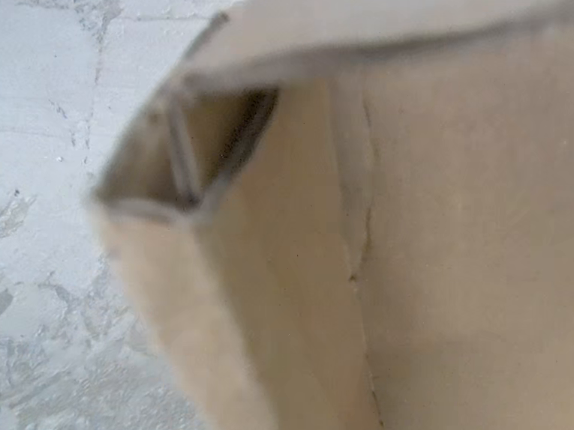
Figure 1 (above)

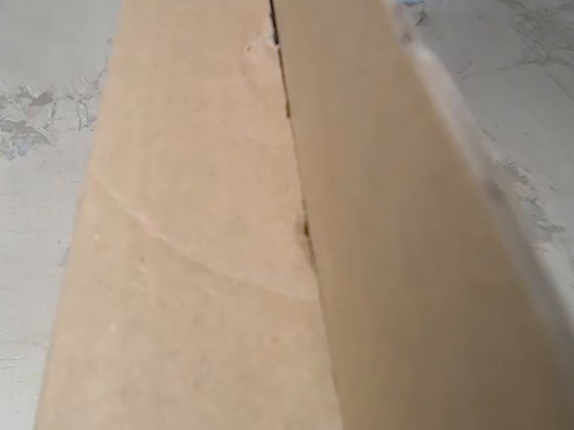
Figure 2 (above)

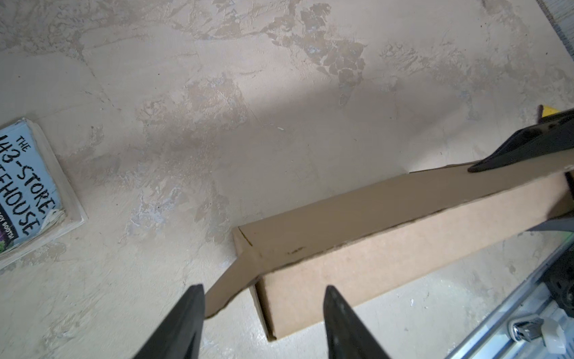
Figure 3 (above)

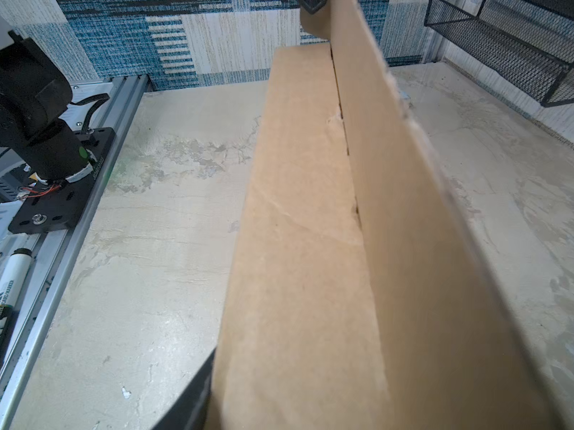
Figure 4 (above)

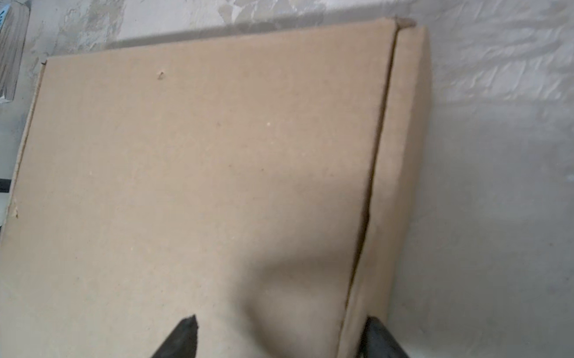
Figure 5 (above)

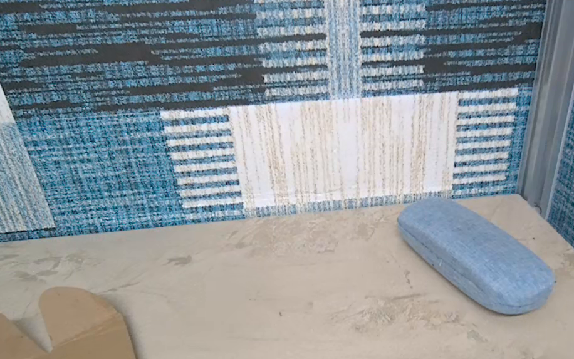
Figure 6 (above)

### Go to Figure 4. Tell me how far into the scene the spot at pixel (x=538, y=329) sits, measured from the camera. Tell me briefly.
The spot at pixel (x=538, y=329) sits about 213 mm away.

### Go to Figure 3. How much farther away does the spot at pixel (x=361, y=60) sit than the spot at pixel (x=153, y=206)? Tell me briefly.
Depth difference is 118 mm.

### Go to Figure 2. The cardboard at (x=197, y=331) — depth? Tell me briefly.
I'd say 84 mm.

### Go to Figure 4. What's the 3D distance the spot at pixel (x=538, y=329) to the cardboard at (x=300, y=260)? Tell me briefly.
About 273 mm, straight-line.

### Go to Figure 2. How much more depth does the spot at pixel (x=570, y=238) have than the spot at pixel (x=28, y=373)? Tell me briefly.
I'd say 122 mm.

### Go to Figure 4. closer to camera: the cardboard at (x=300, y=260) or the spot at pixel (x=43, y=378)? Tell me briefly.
That's the cardboard at (x=300, y=260).

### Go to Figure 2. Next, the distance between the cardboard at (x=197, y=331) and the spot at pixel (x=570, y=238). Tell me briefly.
Approximately 327 mm.

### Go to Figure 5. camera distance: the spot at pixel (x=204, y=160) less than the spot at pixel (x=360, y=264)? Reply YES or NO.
NO

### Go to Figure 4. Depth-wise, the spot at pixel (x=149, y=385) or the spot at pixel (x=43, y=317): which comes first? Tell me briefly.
Pretty sure it's the spot at pixel (x=149, y=385).

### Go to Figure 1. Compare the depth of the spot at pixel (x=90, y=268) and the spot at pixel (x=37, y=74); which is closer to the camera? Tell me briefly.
Should be the spot at pixel (x=90, y=268).

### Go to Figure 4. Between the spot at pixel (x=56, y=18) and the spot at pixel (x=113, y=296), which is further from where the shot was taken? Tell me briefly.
The spot at pixel (x=56, y=18), I'd say.

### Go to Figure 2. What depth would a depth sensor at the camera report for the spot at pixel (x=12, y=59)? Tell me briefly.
Roughly 396 mm from the viewpoint.

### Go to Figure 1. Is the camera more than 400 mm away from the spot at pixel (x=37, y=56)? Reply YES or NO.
NO

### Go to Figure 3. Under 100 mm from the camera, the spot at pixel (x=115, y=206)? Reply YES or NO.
NO

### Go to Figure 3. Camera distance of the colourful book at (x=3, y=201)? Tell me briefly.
It's about 204 mm away.

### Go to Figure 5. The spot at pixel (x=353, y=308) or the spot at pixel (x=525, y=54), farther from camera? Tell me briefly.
The farther one is the spot at pixel (x=525, y=54).

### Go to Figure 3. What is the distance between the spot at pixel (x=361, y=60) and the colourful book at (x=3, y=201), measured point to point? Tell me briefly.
Estimated: 501 mm.

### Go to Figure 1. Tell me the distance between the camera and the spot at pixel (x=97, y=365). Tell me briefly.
That's 223 mm.

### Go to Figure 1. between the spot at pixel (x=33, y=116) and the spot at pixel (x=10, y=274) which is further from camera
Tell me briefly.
The spot at pixel (x=33, y=116) is deeper.

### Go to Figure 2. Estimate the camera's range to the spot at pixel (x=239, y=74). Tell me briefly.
The camera is 131 mm from the spot at pixel (x=239, y=74).

